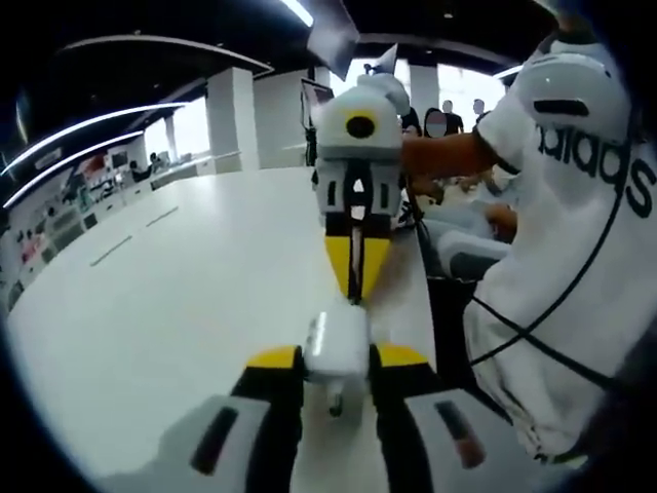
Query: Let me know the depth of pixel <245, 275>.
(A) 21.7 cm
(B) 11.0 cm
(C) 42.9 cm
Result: A
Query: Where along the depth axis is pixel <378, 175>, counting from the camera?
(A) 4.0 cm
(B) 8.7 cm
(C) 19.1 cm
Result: C
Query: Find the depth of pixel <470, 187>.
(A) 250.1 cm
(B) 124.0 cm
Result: B
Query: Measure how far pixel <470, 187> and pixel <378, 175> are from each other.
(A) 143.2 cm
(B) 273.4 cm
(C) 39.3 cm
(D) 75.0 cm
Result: A
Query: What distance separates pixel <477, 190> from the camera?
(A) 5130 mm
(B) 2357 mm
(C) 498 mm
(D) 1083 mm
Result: D
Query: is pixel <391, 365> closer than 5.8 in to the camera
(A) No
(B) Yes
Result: B
